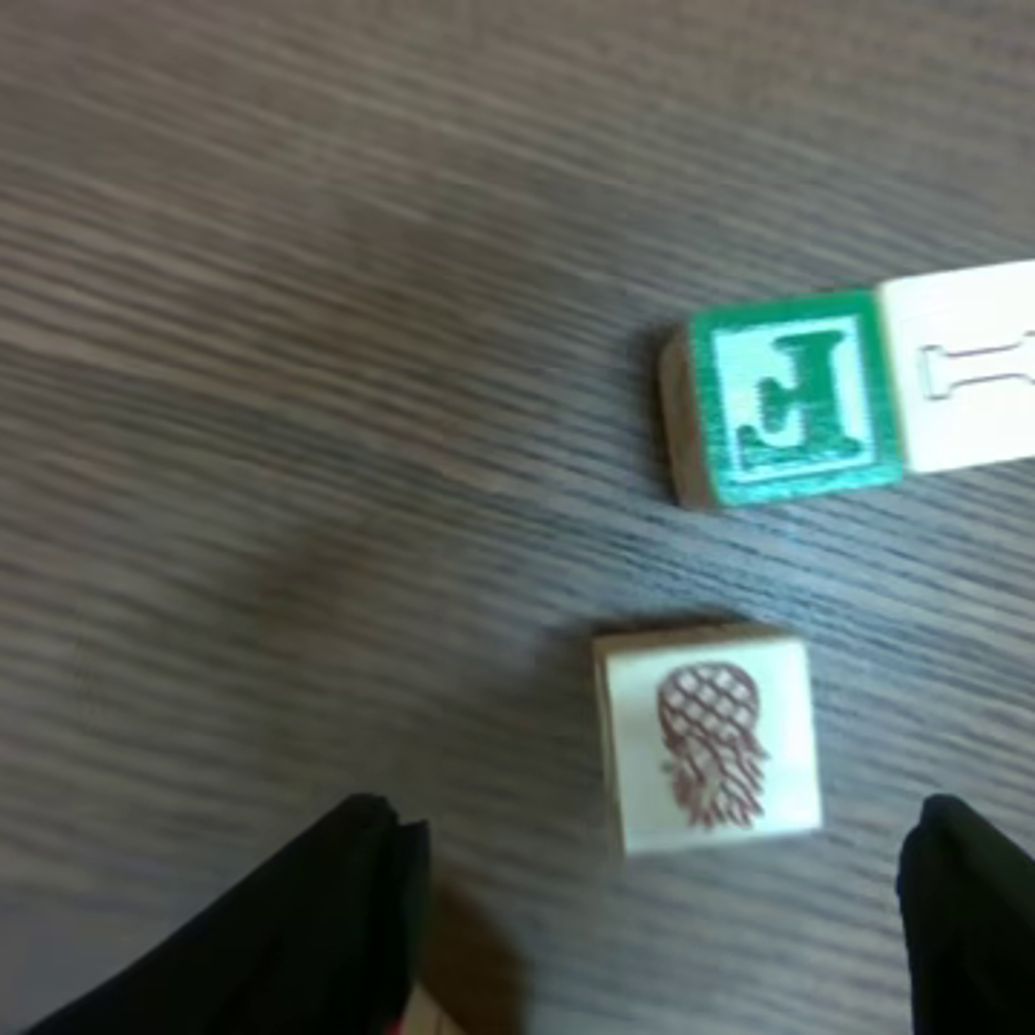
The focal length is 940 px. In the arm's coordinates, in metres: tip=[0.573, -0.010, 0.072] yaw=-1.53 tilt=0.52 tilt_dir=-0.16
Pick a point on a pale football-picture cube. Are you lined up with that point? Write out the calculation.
Pale football-picture cube: pixel (700, 688)
Spot straight below the gripper: (578, 730)
Offset right in the image: about 0.015 m
Offset up in the image: about 0.011 m
Image right, in the arm's axes = (cos(yaw), sin(yaw)) = (cos(-1.53), sin(-1.53)) = (0.041, -0.999)
Image up, in the arm's axes = (-sin(yaw), cos(yaw)) = (0.999, 0.041)
Move = offset right * image right + offset up * image up = 0.015 * (0.041, -0.999) + 0.011 * (0.999, 0.041) = (0.012, -0.015) m
Goal = tip + move = (0.573, -0.010) + (0.012, -0.015) = (0.585, -0.025) m
Distance to move = sqrt(0.012^2 + (-0.015)^2) = 0.019 m
Lined up (within 0.02 m)? 0.019 < 0.02, so yes
